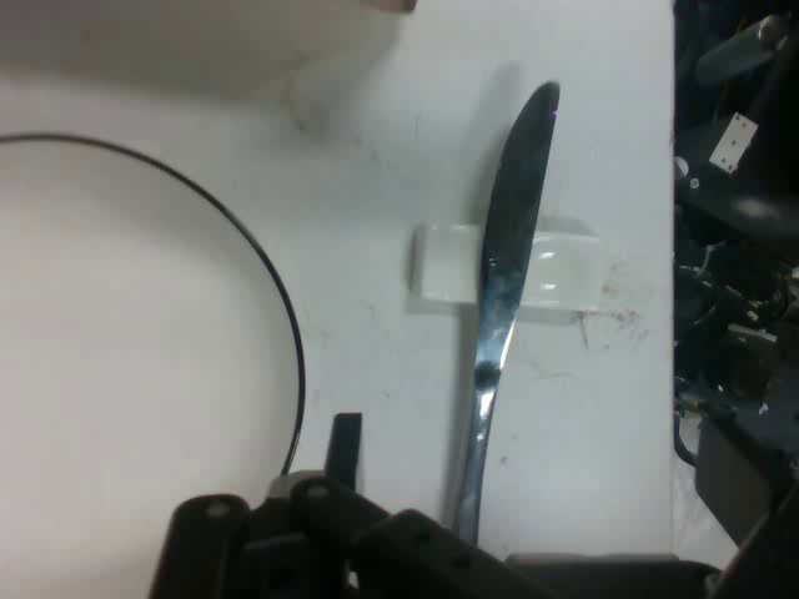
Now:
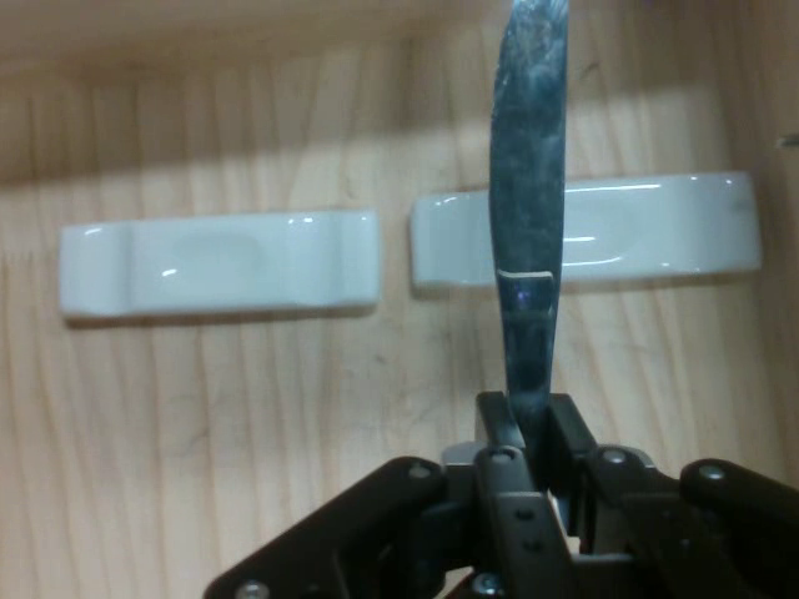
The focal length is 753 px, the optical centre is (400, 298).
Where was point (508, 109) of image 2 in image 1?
moved
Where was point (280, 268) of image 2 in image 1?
out of view
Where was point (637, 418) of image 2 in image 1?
out of view
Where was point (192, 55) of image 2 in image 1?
out of view
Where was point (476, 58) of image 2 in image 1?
out of view
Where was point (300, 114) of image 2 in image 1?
out of view
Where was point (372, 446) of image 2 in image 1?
out of view
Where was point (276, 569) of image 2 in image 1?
on the gripper
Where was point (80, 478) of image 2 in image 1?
out of view
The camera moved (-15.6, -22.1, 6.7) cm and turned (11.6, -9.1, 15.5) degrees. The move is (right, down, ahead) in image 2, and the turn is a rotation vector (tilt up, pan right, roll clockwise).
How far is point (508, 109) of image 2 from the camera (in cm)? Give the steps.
In image 1: it moved, so can't triangulate
Depth by eye ≈ 17.0 cm
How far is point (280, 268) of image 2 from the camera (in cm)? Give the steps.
In image 1: out of view, so can't triangulate
Depth by eye ≈ 26.0 cm
